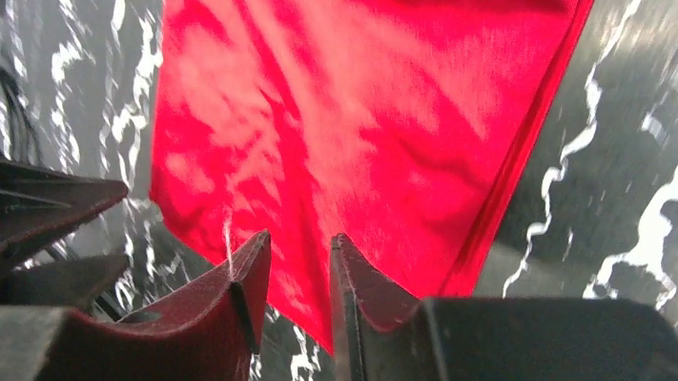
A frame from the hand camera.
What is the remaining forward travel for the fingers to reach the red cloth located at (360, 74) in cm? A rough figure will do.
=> 9 cm.
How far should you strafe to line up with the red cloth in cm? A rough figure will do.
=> Right: 3 cm.
